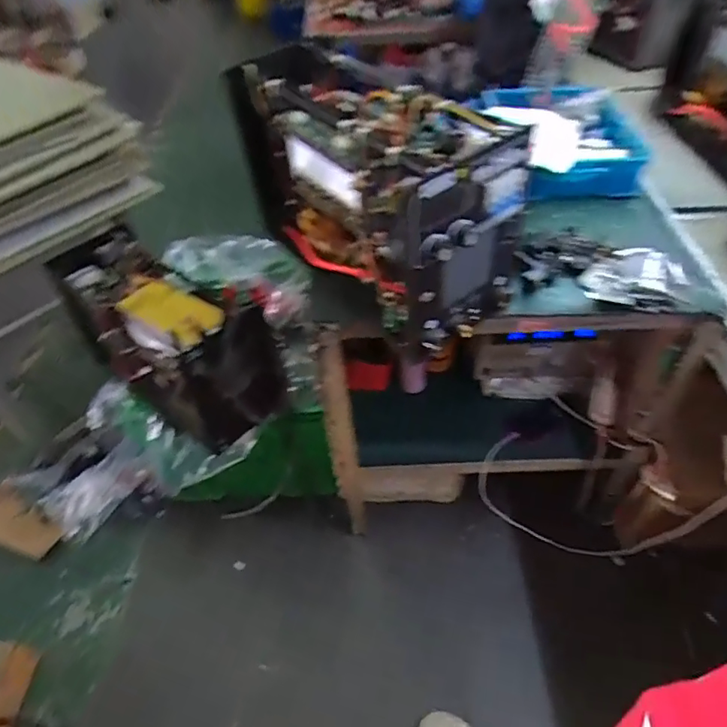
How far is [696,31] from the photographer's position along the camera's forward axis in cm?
129.8

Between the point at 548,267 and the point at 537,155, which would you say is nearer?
the point at 548,267

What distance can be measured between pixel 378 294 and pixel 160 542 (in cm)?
95.4

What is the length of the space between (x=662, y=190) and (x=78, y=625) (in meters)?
1.639

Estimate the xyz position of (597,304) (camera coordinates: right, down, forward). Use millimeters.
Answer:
(373, -94, 857)

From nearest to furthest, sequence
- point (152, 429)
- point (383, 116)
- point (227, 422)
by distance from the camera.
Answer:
point (383, 116), point (227, 422), point (152, 429)

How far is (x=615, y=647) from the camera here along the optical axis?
133.1 centimetres

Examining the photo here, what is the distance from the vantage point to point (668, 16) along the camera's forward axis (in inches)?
62.83

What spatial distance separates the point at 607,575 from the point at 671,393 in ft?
1.818

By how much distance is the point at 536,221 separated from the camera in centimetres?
106.2

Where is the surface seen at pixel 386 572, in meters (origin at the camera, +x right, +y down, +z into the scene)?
(0.061, 0.557, 1.431)

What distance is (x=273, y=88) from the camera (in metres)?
0.799

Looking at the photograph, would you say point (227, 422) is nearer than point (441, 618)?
Yes

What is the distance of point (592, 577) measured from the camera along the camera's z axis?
4.500 ft

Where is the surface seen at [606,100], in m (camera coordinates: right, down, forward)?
(0.610, -0.661, 1.350)

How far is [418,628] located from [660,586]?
0.609 m

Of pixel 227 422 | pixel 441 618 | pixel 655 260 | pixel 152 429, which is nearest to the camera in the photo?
pixel 655 260

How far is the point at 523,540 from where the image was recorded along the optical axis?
4.726ft

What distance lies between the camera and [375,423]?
4.114ft

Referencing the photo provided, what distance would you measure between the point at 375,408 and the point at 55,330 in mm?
1132

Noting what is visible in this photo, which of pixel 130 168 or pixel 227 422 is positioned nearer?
pixel 227 422

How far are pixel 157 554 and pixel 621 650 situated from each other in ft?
3.859

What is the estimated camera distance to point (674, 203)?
45.20 inches
